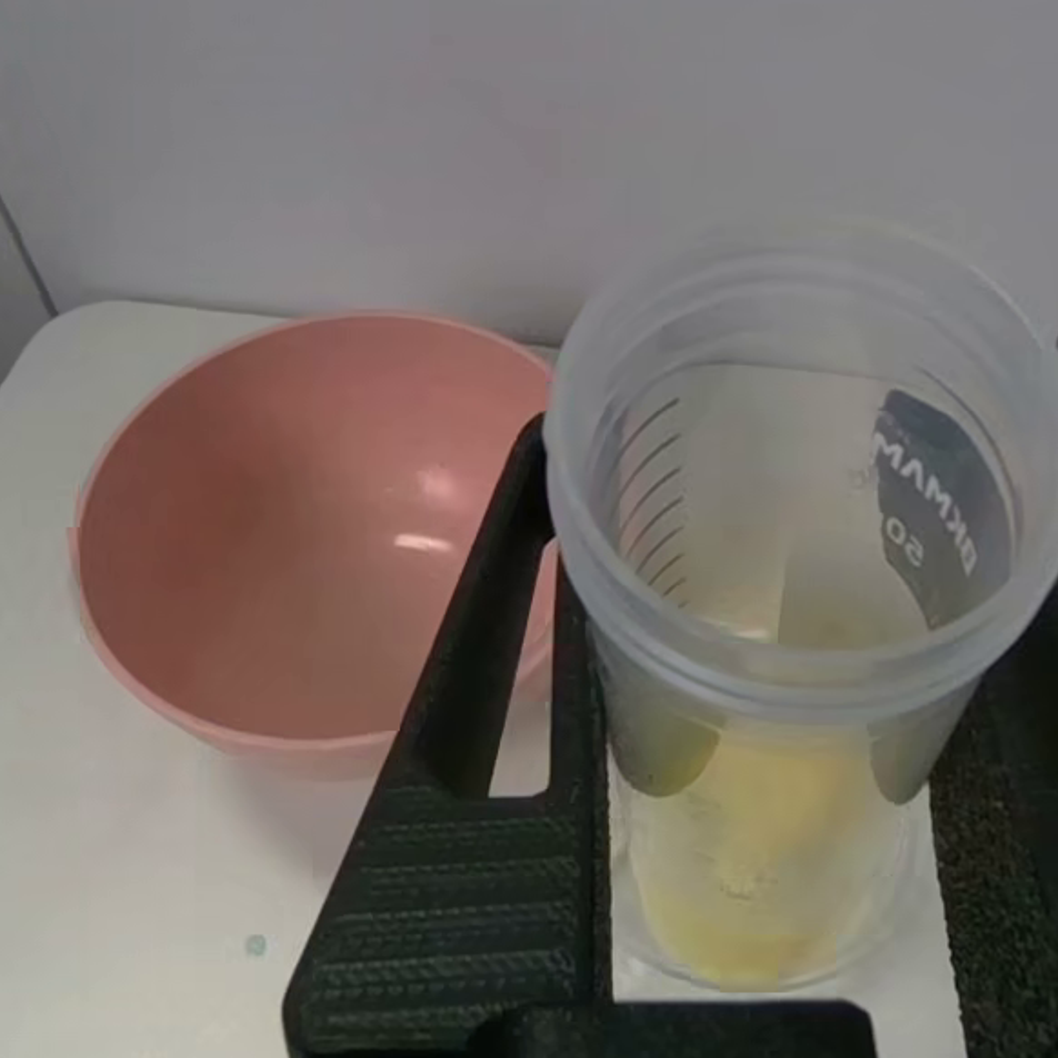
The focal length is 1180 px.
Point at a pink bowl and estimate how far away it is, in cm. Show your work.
Location: (286, 495)
Edges: (185, 727), (376, 314)
Span in the image = √((376 − 185)² + (727 − 314)²) = 455 px
Actual span ≈ 13.7 cm
Depth = focal length × actual span / span in the image = 1180 × 13.7 / 455 = 35.5 cm
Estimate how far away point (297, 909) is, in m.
0.340
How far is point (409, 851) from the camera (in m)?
0.074
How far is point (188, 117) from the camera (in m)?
0.402
